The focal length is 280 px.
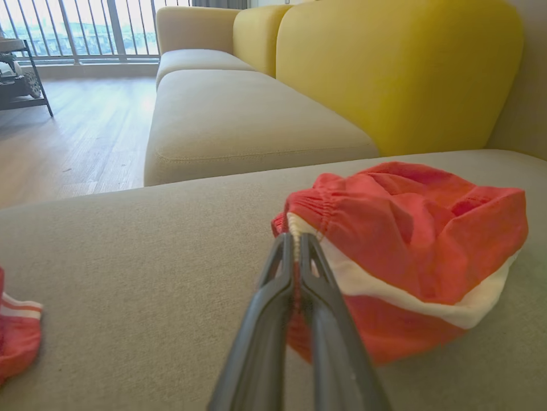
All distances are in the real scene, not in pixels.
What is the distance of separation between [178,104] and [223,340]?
2.617 feet

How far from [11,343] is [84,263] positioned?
90mm

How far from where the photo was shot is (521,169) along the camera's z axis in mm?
479

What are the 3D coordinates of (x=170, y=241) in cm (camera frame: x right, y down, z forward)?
(-10.6, 3.6, 29.7)

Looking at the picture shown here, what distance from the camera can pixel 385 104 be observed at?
2.271 feet

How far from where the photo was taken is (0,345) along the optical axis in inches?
7.49

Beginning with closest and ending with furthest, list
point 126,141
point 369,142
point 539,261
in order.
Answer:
point 539,261 → point 369,142 → point 126,141

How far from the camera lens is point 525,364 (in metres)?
0.192

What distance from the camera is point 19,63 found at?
6.785 feet

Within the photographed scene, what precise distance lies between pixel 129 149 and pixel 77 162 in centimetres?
23.2

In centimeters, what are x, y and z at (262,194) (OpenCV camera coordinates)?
(-1.5, -1.5, 37.6)

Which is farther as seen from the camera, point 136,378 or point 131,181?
point 131,181

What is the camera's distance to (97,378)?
0.189 meters

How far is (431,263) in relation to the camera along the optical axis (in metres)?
0.204

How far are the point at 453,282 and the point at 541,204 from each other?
317 mm

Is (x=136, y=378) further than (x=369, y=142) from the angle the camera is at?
No

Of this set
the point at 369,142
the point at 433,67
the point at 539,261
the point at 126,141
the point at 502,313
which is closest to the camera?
the point at 502,313

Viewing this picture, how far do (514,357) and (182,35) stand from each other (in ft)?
8.843

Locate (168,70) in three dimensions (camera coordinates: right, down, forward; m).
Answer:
(-0.568, -0.730, 1.520)

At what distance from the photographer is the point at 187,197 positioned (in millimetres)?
374

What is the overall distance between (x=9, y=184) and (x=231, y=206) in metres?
1.303

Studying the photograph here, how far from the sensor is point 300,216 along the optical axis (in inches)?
4.96

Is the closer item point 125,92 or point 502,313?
point 502,313
